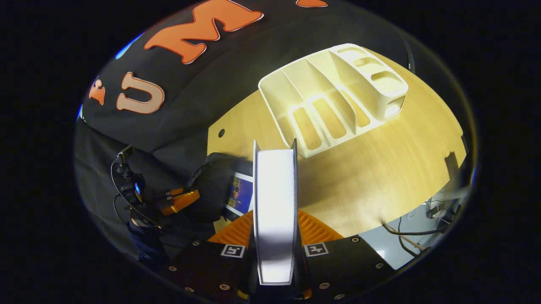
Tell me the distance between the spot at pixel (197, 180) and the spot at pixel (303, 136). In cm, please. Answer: 35.8 centimeters
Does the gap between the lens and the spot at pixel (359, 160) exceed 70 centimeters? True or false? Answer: false
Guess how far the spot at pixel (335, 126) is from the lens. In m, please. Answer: 0.367 meters
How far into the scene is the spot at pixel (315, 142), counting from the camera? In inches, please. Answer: 15.4 inches
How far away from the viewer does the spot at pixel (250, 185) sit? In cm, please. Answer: 44.0 centimeters
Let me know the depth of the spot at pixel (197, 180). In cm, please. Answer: 34.5 centimeters
